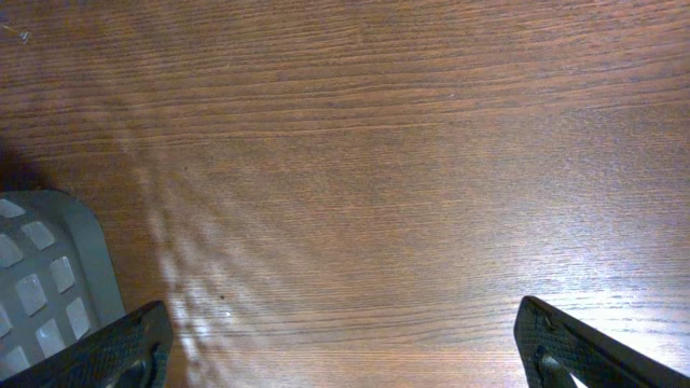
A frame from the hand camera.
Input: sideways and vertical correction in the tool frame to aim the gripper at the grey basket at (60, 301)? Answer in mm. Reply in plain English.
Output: Move 182 millimeters left and 86 millimeters down.
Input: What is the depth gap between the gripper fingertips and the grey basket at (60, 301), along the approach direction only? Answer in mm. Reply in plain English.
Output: 97 millimeters or so.
